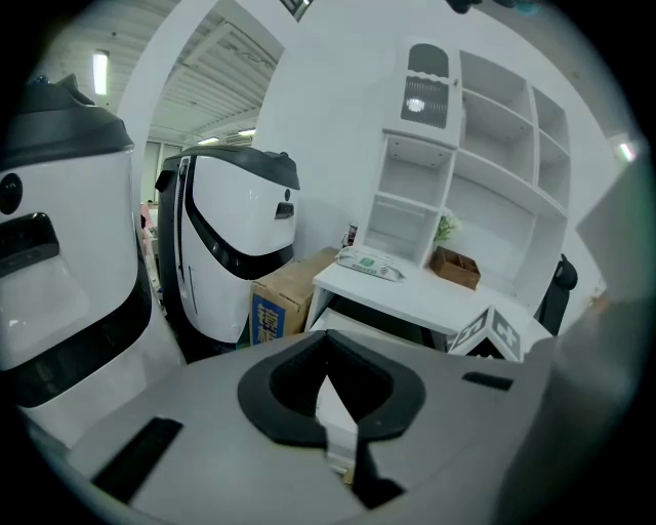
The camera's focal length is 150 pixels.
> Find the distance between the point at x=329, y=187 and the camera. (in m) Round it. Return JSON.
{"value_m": 0.87}
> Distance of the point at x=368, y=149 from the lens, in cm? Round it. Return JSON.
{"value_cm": 73}
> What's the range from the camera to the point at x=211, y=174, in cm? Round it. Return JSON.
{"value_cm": 41}
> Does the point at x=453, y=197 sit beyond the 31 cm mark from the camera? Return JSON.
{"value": true}
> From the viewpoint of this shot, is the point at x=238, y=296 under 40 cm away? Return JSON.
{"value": false}
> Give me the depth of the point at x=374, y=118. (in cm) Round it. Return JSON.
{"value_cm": 67}
